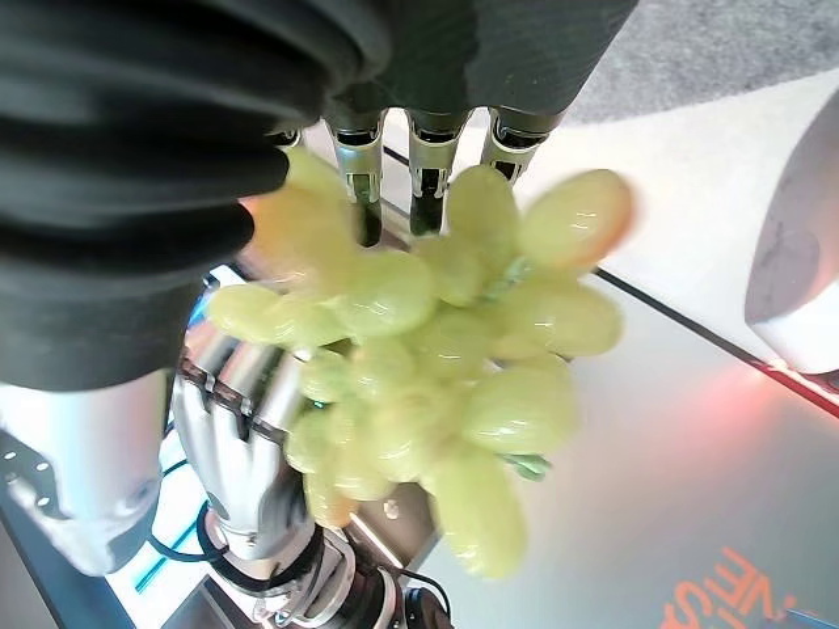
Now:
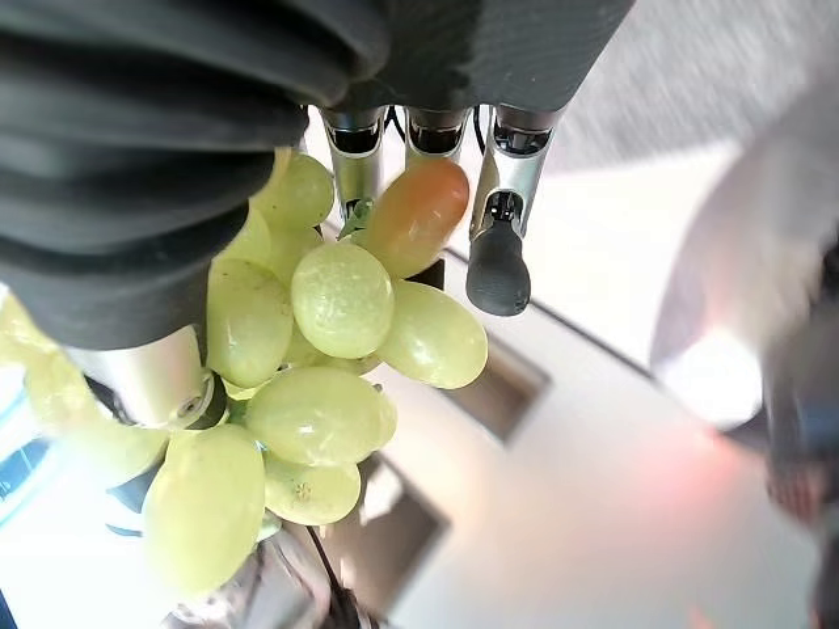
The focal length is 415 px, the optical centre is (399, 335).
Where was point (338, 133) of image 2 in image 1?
on the gripper
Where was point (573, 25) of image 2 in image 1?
on the gripper
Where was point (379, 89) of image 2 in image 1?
on the gripper
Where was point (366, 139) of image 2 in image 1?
on the gripper
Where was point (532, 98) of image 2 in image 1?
on the gripper
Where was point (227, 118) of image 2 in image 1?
on the gripper
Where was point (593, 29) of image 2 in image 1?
on the gripper
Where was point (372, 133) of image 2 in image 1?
on the gripper
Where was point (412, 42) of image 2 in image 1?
on the gripper
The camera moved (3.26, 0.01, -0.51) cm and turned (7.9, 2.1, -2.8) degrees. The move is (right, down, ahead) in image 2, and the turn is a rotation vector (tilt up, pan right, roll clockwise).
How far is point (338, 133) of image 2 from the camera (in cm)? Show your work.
In image 1: it moves with the camera, so can't triangulate
Estimated depth: about 12.2 cm
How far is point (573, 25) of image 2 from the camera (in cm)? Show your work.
In image 1: it moves with the camera, so can't triangulate
Estimated depth: about 7.0 cm
